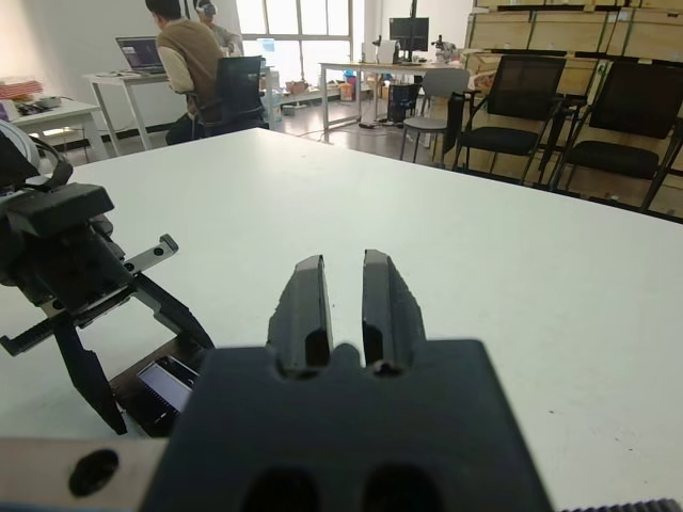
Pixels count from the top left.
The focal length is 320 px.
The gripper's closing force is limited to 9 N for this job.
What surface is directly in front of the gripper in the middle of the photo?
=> A white tabletop
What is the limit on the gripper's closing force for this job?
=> The gripper's closing force is limited to 9 N.
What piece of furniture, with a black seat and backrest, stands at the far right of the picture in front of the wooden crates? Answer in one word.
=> Chair
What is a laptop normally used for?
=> It is normally used for computing tasks such as typing, browsing and running programs.
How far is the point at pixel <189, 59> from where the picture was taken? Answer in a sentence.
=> From where the picture was taken, the point at pixel <189, 59> is about 1.72 meters away.
